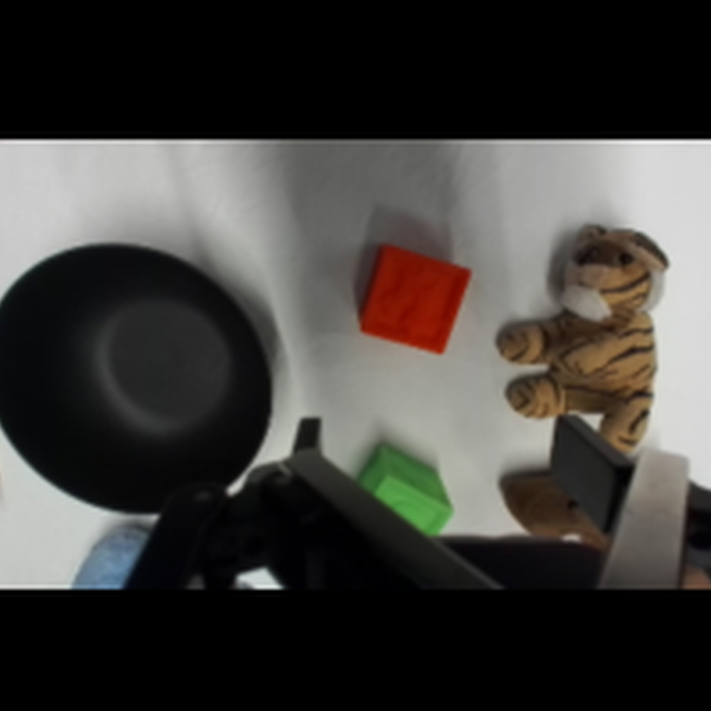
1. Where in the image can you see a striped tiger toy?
(591,337)
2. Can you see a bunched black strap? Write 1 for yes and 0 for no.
0
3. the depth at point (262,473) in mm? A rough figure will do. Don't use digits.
one hundred eight millimetres
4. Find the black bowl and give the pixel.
(126,376)
